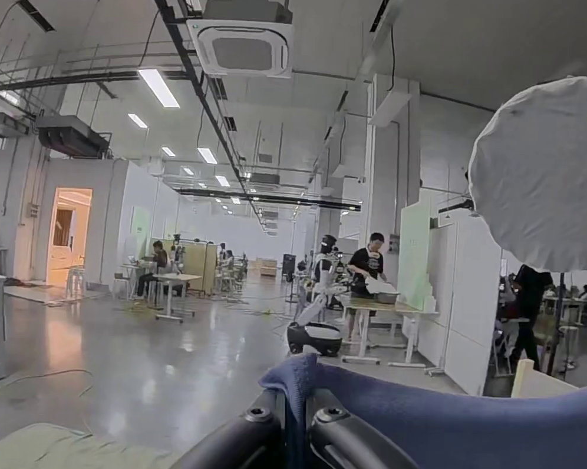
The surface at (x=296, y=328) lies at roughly 4.20 m from the camera.
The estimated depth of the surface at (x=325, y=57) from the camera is 6.08 m.
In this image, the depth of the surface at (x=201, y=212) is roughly 7.49 m.
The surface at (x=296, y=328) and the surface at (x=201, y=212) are 4.29 m apart.
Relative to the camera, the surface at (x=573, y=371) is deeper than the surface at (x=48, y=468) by 2.65 m.
